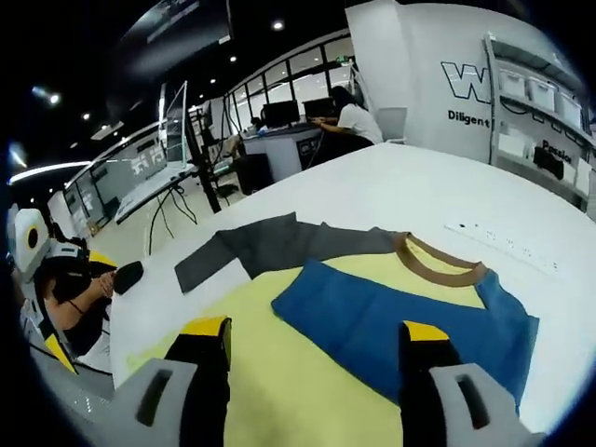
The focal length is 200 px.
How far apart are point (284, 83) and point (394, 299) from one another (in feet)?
14.896

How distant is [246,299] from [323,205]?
243 mm

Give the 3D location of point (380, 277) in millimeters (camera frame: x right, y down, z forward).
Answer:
(84, 52, 218)

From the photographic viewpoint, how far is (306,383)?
0.134 metres

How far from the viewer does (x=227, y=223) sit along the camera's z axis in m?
0.400

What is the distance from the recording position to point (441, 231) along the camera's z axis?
26.5 cm

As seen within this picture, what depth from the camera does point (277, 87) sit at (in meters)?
3.433

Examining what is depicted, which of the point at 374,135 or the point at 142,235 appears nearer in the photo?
the point at 374,135

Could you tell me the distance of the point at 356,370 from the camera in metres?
0.136

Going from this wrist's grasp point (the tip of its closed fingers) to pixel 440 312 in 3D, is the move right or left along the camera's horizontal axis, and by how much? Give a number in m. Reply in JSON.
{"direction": "right", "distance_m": 0.124}

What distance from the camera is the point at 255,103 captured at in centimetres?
411.4

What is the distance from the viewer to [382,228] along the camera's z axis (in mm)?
298

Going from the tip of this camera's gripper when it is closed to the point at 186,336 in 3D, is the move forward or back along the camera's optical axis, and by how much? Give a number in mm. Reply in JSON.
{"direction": "back", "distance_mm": 51}

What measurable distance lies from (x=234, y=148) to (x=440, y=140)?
12.777 ft

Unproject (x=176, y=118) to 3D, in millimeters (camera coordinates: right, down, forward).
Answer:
(-376, -325, 390)

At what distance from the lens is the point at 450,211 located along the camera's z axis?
0.995 ft

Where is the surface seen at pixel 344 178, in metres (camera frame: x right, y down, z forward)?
(0.093, -0.147, 0.504)

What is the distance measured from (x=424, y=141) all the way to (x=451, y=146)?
35.2cm

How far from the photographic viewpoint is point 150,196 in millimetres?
365

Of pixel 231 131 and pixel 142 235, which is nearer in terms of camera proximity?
pixel 142 235

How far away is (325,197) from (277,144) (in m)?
1.858

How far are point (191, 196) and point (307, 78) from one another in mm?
3204

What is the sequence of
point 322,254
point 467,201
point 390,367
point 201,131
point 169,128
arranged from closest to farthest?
point 390,367 < point 322,254 < point 467,201 < point 169,128 < point 201,131

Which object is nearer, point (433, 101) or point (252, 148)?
point (433, 101)

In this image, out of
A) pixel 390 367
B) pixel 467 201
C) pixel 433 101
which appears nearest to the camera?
pixel 390 367

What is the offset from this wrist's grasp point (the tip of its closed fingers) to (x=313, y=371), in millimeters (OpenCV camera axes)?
(-8, 66, 15)

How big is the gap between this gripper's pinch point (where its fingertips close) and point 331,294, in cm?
8.3
